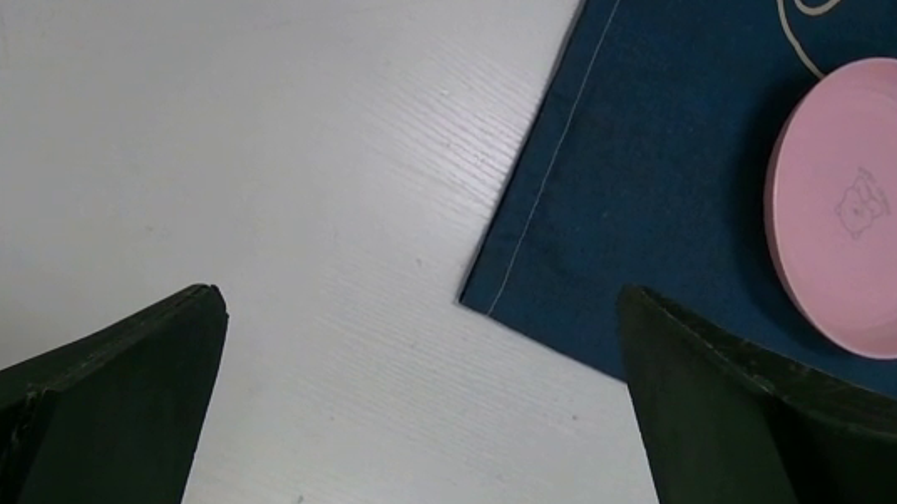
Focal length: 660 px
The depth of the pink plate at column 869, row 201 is 0.452 metres.
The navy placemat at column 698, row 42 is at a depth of 0.415 metres.
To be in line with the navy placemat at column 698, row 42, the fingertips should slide 0.169 metres right.
